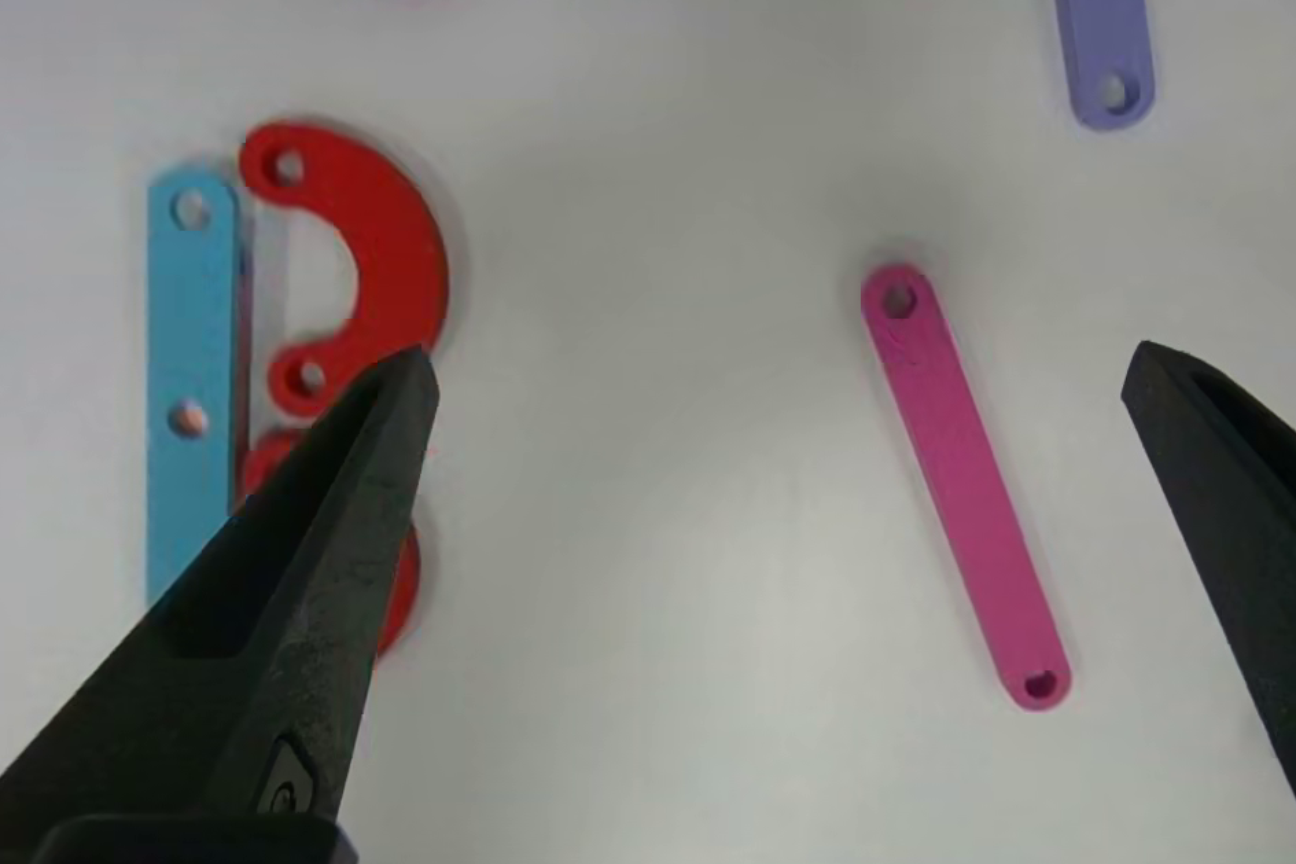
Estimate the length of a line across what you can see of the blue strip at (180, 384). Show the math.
Physical size ≈ 2.1 cm
Edges: (146, 384), (235, 385)
Apparent size = √((235 − 146)² + (385 − 384)²) = 89 px
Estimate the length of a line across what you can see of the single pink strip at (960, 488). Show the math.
Physical size ≈ 1.9 cm
Edges: (931, 499), (999, 474)
Apparent size = √((999 − 931)² + (499 − 474)²) = 72 px
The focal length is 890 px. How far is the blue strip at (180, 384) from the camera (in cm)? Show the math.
Distance = focal length × physical size ÷ apparent size = 890 × 2.1 ÷ 89 = 21.0 cm
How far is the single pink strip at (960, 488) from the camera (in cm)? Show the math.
Distance = focal length × physical size ÷ apparent size = 890 × 1.9 ÷ 72 = 23.5 cm
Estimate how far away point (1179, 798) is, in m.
0.255
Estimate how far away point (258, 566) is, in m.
0.085
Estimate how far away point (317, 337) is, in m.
0.223
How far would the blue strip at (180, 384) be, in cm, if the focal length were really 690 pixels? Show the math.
Distance = focal length × physical size ÷ apparent size = 690 × 2.1 ÷ 89 = 16.3 cm
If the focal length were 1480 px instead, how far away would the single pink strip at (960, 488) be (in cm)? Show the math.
Distance = focal length × physical size ÷ apparent size = 1480 × 1.9 ÷ 72 = 39.1 cm
